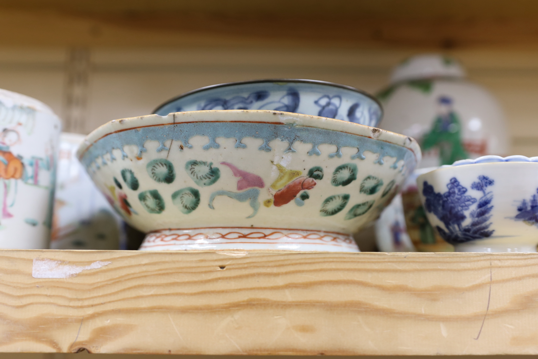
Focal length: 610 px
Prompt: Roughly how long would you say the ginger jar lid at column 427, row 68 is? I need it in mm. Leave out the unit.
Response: 58

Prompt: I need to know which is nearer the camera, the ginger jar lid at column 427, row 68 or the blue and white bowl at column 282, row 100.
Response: blue and white bowl

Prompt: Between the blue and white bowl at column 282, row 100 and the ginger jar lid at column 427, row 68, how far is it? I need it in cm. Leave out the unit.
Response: 19.3

